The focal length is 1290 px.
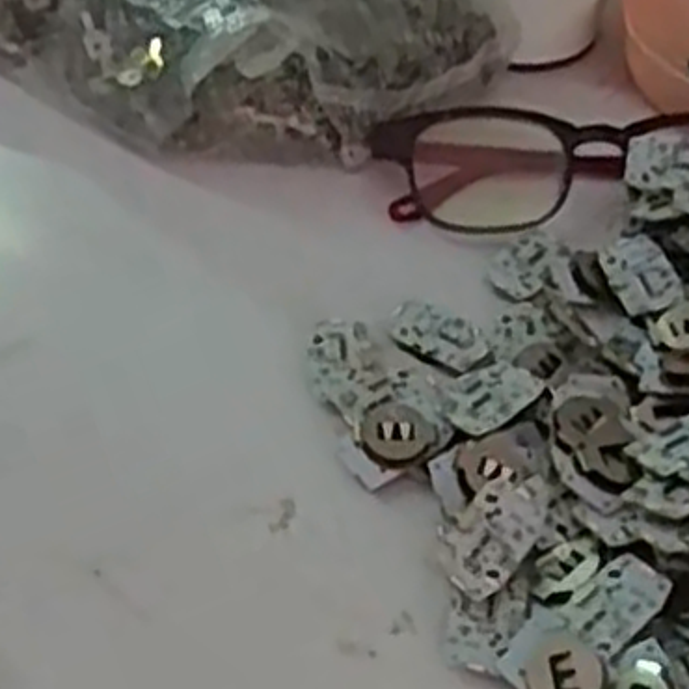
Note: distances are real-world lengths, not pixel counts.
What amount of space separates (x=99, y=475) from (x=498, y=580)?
107 mm

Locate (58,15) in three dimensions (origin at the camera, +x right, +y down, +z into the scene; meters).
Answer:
(-0.092, -0.105, 0.430)

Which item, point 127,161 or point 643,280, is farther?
point 127,161

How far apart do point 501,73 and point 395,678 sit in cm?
24.3

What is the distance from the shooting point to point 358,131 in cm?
42.0

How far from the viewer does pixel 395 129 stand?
0.42 metres

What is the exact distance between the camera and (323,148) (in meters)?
0.43

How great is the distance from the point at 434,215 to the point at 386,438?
10.6cm

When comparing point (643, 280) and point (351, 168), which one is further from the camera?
point (351, 168)

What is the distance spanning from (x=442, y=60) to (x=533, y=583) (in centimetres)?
19.3

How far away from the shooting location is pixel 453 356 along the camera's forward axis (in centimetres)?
36.6

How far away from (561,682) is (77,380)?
0.16 meters

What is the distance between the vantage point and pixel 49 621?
0.30 meters

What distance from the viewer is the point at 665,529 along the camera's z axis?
295mm

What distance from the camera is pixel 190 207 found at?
416mm

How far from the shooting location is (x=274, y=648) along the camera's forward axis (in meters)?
0.30

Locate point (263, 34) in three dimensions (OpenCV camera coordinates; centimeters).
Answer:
(-2.4, -9.2, 39.8)

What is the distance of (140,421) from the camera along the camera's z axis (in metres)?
0.35

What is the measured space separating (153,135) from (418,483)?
15.6 centimetres

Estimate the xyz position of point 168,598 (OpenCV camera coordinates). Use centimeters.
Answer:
(-4.3, 6.2, 30.9)
